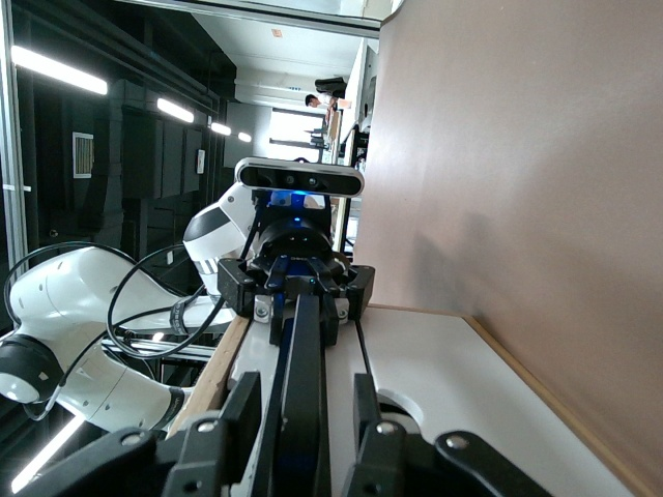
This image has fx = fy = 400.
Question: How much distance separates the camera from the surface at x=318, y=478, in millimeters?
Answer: 132 millimeters

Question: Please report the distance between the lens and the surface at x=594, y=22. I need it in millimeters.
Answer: 245 millimeters

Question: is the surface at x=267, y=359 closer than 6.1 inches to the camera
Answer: no

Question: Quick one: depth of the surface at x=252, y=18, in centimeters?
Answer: 124.5 centimeters

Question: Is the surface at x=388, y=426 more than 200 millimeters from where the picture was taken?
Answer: no

